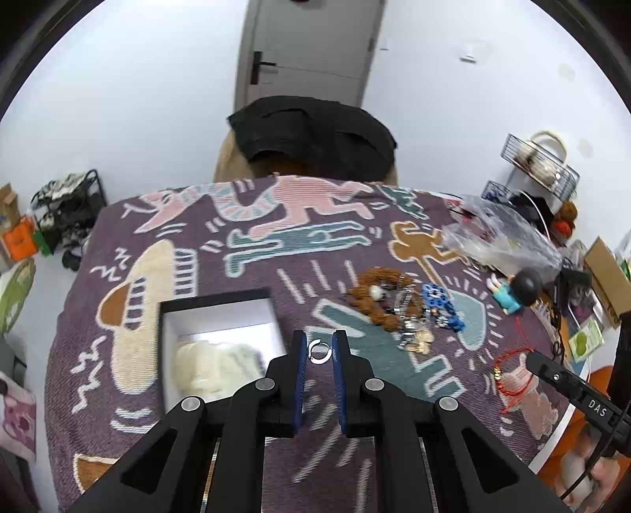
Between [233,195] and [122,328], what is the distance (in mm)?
289

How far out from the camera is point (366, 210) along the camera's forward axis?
452 millimetres

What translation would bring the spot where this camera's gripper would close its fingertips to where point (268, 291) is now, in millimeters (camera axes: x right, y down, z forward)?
(-43, -20, 80)

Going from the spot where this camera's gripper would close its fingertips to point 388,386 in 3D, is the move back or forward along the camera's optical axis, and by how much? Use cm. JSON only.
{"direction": "back", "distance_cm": 5.7}

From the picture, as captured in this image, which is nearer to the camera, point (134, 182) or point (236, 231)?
point (236, 231)

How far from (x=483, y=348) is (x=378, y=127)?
631mm

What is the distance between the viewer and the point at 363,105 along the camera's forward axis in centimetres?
140.0

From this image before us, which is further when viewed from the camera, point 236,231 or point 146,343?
point 236,231

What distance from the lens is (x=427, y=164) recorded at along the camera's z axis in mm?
1047

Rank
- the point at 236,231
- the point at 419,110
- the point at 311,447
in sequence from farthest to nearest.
the point at 419,110, the point at 236,231, the point at 311,447

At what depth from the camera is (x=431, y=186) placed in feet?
3.480

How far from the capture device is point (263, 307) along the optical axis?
0.725ft

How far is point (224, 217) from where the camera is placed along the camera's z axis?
0.367 metres

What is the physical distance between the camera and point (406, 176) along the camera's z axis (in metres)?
1.210

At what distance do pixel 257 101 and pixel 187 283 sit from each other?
55.7 centimetres

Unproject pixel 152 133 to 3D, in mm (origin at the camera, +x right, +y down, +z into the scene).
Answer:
(-1042, -890, 1068)

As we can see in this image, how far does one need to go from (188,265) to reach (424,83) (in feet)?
4.415

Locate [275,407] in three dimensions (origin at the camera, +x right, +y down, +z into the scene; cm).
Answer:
(-1.4, 4.4, 7.1)

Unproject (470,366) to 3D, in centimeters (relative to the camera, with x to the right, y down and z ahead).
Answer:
(19.2, 11.5, 24.6)

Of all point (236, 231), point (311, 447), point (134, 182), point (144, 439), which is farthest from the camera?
point (134, 182)

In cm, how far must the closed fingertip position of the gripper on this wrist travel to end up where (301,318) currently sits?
13.3

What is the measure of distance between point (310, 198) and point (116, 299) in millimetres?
361

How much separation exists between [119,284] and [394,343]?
1.155ft

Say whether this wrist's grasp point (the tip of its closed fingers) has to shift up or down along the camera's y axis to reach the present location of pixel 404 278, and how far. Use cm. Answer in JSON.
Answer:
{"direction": "up", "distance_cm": 2.9}

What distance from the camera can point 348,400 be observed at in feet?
0.240

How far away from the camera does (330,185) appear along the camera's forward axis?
45.4 centimetres

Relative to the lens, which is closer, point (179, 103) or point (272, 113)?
point (272, 113)
